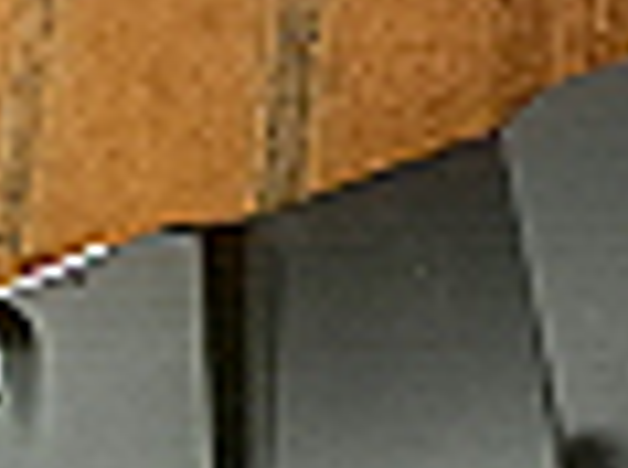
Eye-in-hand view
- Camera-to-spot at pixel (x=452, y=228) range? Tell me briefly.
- Somewhere near 529 millimeters.
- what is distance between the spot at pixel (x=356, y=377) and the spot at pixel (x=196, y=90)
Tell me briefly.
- Around 485 millimeters.
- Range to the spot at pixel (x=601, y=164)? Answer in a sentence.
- It's roughly 450 millimeters from the lens.
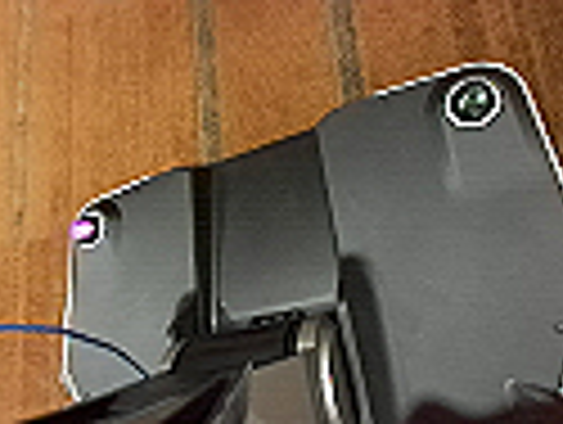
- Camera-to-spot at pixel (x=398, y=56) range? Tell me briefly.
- Somewhere near 716 millimeters.
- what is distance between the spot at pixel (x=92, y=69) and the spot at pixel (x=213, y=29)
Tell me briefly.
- Around 357 millimeters.
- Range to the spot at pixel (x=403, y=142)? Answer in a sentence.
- It's roughly 435 millimeters from the lens.
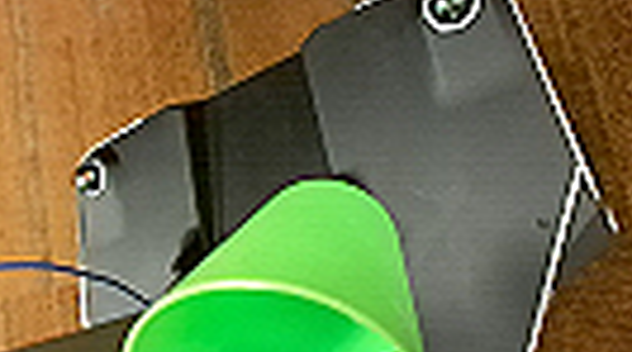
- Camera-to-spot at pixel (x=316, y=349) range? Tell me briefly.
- Somewhere near 164 millimeters.
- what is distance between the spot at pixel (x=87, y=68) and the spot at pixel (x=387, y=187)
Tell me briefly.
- Around 930 millimeters.
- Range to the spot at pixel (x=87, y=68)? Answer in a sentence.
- It's roughly 1071 millimeters from the lens.
